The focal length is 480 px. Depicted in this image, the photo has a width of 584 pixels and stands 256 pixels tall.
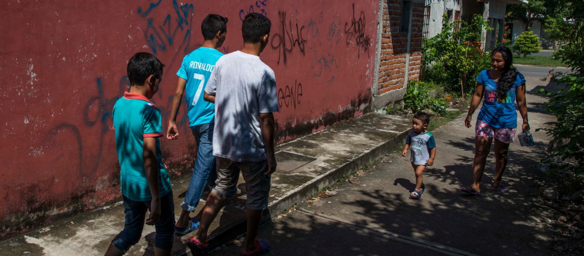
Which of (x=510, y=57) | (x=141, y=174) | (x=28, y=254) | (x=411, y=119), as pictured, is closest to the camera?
(x=141, y=174)

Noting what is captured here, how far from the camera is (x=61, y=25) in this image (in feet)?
12.5

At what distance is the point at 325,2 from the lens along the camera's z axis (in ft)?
24.7

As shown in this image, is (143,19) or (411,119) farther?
(411,119)

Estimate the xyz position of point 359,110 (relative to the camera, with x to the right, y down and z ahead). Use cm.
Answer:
(128, -33, 914)

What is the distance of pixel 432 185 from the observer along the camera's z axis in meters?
6.02

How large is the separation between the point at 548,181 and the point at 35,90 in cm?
595

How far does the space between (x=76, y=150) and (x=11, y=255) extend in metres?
0.98

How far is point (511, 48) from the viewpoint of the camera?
61.6 ft

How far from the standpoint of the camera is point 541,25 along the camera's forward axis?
50.2 m

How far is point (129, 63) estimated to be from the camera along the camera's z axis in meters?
2.80

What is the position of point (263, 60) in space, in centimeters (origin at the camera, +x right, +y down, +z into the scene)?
(-37, -88, 628)

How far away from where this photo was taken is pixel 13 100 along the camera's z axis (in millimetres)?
3545

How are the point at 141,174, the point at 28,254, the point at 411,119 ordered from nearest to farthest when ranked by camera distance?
the point at 141,174
the point at 28,254
the point at 411,119

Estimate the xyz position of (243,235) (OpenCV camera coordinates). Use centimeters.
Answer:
(-42, 95, 425)

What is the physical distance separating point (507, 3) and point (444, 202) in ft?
65.9

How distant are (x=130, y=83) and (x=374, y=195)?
138 inches

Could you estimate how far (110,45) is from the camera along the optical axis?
166 inches

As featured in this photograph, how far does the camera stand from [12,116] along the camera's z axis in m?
3.55

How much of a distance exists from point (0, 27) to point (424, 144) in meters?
4.17

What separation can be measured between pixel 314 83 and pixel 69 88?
4.20 metres

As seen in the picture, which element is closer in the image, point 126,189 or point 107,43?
point 126,189

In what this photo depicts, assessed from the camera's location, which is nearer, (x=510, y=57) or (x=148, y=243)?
(x=148, y=243)
